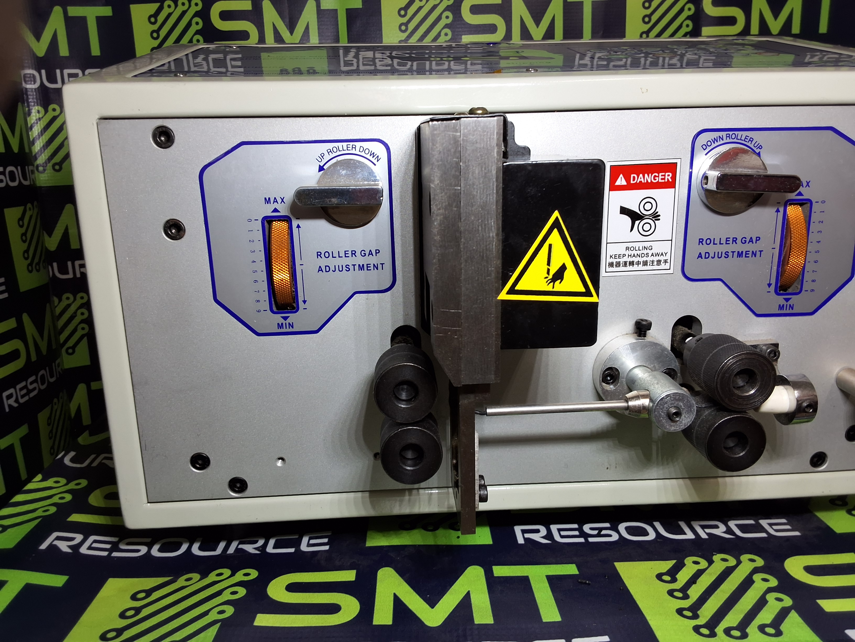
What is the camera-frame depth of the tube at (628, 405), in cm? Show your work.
Opposite edges: (477, 409), (649, 408)
Physical size across the line of sight ≈ 7.0 cm
Size in pixels = sqrt((649 - 477)^2 + (409 - 408)^2) = 172 px
Focal length ≈ 690 px
Distance from the camera = focal length * physical size / size in pixels = 690 * 7.0 / 172 = 28.1 cm
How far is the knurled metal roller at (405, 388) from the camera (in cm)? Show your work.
Opposite edges: (405, 344), (405, 422)
Physical size across the line of sight ≈ 3.1 cm
Size in pixels = 422 - 344 = 78 px
Distance from the camera = focal length * physical size / size in pixels = 690 * 3.1 / 78 = 27.4 cm
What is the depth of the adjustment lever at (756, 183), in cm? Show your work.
Opposite edges: (701, 181), (801, 183)
Physical size across the line of sight ≈ 4.2 cm
Size in pixels = sqrt((801 - 701)^2 + (183 - 181)^2) = 100 px
Distance from the camera = focal length * physical size / size in pixels = 690 * 4.2 / 100 = 29.0 cm
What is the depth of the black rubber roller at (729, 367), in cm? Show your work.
Opposite edges: (684, 344), (770, 395)
Physical size across the line of sight ≈ 4.0 cm
Size in pixels = sqrt((770 - 684)^2 + (395 - 344)^2) = 100 px
Distance from the camera = focal length * physical size / size in pixels = 690 * 4.0 / 100 = 27.6 cm
